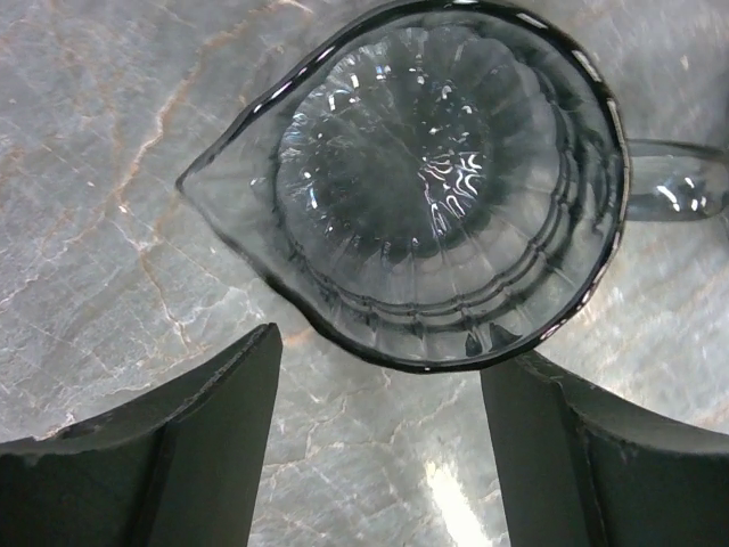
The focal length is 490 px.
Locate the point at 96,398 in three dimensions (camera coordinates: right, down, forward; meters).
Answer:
(-0.118, 0.055, 0.220)

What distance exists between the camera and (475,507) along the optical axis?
24.0 cm

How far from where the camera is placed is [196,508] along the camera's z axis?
8.5cm

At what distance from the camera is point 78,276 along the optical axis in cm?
20.3

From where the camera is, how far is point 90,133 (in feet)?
0.609

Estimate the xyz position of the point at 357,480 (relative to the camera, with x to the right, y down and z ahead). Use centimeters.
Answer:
(-0.3, 9.9, 23.4)

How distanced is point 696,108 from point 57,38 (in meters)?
0.236

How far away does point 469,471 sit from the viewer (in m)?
0.233

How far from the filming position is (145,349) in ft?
0.698

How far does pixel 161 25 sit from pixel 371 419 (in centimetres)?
17.8

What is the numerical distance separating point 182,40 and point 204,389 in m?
0.136

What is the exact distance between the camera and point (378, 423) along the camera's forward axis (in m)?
0.225

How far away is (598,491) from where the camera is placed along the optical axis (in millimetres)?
68

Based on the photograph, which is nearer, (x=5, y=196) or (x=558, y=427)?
(x=558, y=427)

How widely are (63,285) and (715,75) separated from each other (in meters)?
0.268

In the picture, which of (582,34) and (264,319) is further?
(264,319)

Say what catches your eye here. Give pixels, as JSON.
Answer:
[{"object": "clear glass jug", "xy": [442, 184]}]
